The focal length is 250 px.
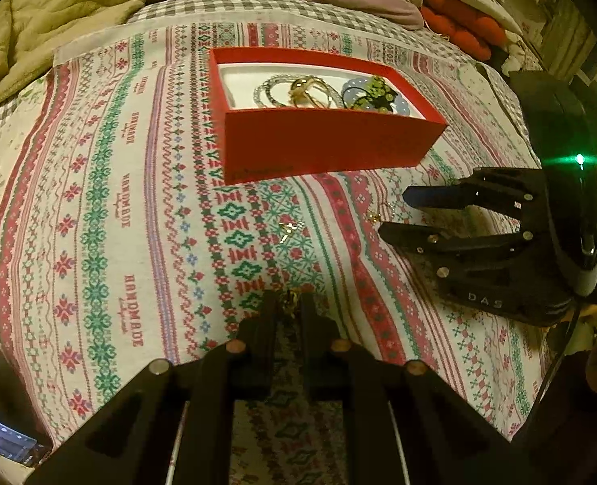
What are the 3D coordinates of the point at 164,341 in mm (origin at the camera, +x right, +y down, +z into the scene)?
(-68, 51, 106)

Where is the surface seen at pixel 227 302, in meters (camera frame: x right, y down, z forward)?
(-0.037, 0.031, 0.123)

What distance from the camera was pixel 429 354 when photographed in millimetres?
133

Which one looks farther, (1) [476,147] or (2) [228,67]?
(1) [476,147]

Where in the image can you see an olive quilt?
(46, 31)

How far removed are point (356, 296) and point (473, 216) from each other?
6.45 inches

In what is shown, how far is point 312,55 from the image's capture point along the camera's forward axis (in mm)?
164

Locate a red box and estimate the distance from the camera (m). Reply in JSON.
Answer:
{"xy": [321, 144], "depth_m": 0.146}

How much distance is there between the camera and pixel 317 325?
0.090m

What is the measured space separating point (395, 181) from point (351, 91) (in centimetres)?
8.3

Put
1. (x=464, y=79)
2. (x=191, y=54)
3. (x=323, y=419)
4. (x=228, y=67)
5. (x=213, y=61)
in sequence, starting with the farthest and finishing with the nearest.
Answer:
(x=464, y=79) > (x=191, y=54) > (x=228, y=67) > (x=213, y=61) > (x=323, y=419)

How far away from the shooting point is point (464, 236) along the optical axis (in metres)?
0.191

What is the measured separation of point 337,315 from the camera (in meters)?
0.134

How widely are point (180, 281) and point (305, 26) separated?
0.378m

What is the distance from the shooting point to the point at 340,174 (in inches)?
6.91

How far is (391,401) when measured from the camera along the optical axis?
0.207ft

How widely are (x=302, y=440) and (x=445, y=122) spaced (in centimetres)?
24.2

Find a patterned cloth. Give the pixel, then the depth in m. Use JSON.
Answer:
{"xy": [95, 209], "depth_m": 0.121}

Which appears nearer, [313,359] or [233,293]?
[313,359]

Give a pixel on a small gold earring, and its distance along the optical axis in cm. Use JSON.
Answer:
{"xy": [290, 301], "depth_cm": 12.8}

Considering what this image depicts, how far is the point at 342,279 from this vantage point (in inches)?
5.66
